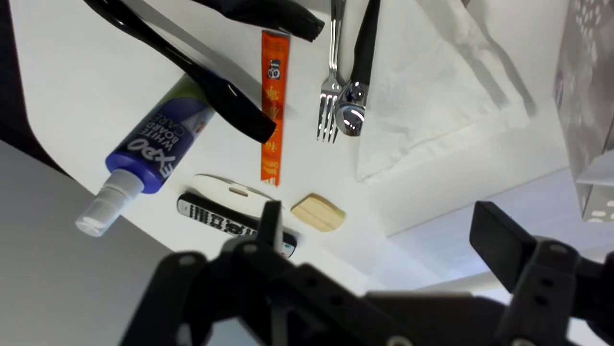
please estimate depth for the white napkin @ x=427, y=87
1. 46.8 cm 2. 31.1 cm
2.

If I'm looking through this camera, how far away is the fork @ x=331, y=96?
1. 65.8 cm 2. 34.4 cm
2.

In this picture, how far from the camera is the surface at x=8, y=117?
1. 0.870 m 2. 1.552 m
2.

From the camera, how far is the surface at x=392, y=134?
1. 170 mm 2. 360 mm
2.

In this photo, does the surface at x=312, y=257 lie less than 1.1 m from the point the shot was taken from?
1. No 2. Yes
2.

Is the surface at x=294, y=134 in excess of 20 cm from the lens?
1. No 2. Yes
2.

